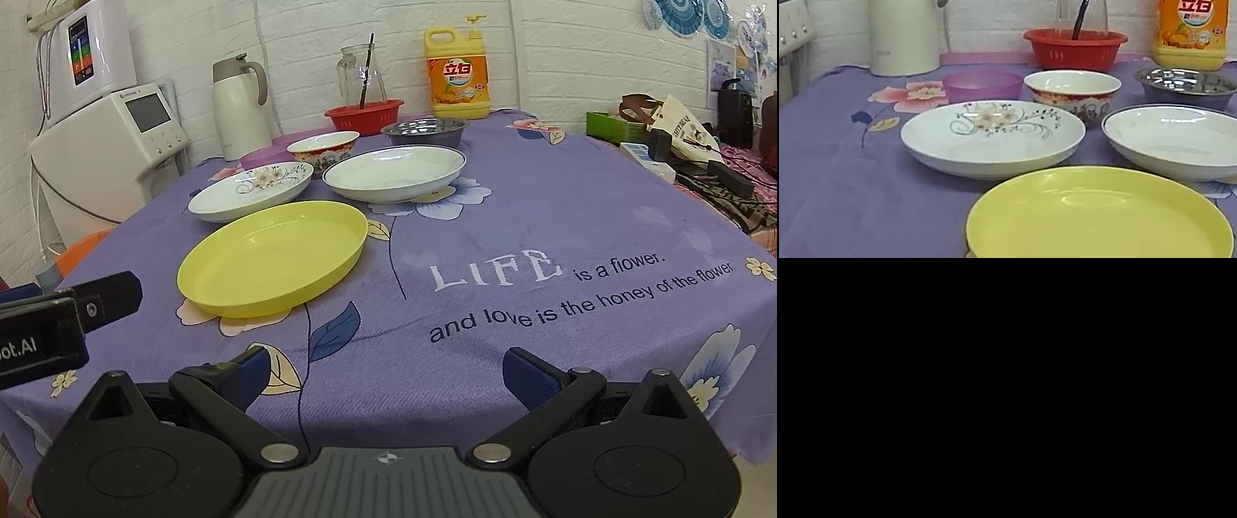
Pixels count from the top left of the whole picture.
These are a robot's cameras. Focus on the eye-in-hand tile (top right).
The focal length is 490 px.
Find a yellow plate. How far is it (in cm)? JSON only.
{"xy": [1100, 241], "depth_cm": 33.4}
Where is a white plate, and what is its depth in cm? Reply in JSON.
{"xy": [1188, 141], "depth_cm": 51.0}
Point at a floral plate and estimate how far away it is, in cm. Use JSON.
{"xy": [994, 137], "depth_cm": 50.9}
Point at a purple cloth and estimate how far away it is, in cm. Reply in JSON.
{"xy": [876, 194], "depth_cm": 39.6}
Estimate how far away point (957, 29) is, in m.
0.931
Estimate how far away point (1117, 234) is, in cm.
34.4
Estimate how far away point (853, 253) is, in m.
0.312
